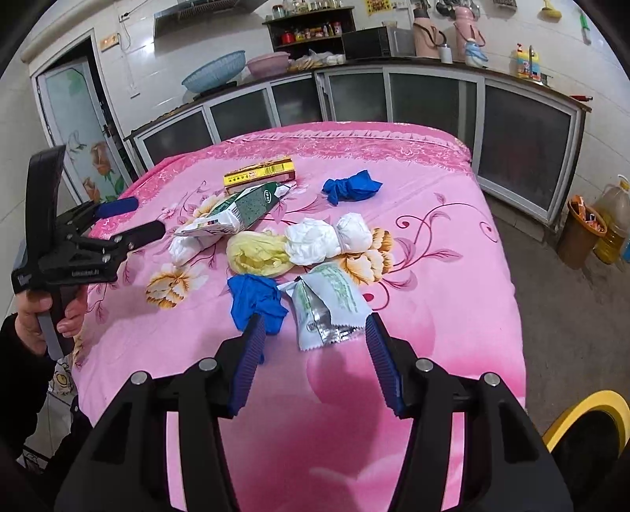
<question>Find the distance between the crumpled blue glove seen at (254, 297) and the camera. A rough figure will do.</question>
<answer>~21 cm</answer>
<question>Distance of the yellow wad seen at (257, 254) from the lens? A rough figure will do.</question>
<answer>~23 cm</answer>
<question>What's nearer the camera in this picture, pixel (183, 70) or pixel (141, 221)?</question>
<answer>pixel (141, 221)</answer>
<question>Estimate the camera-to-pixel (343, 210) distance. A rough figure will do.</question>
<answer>~31 cm</answer>
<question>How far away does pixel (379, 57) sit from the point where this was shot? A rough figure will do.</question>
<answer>~117 cm</answer>
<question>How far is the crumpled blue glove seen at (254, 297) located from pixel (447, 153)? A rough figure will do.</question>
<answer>~46 cm</answer>
